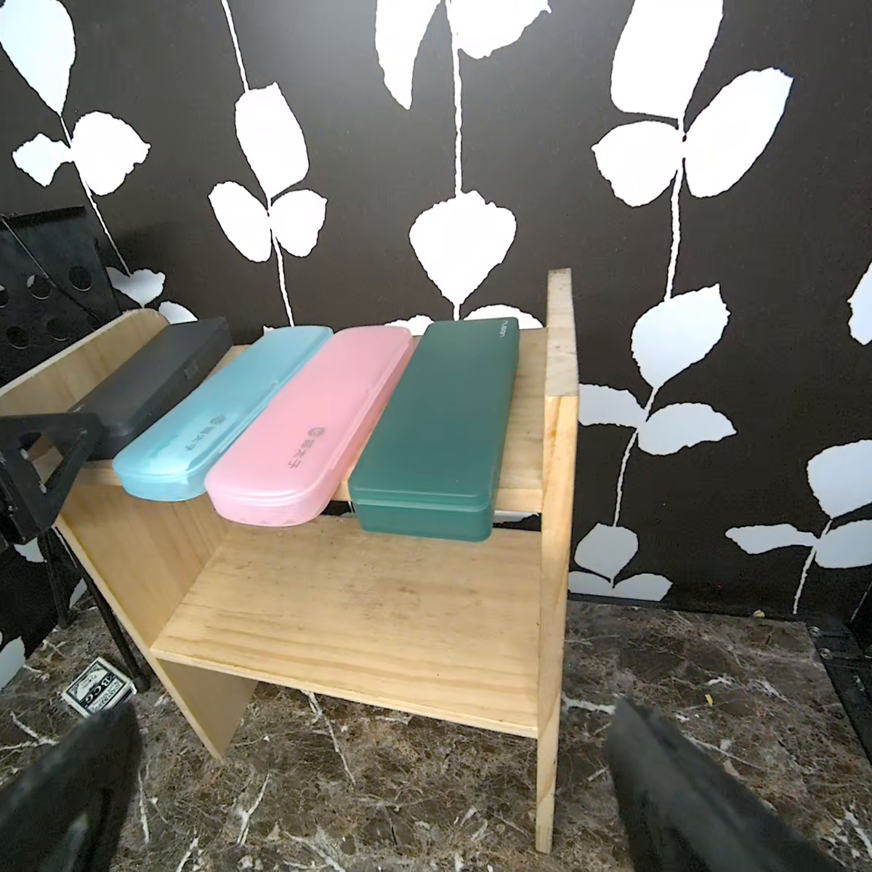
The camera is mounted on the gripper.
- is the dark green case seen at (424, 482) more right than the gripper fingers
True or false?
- true
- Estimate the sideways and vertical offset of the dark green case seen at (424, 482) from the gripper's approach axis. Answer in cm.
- 2.6 cm right and 2.8 cm down.
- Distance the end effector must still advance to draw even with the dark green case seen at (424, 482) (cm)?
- Roughly 13.7 cm.
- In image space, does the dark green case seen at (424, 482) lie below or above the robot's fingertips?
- Above.
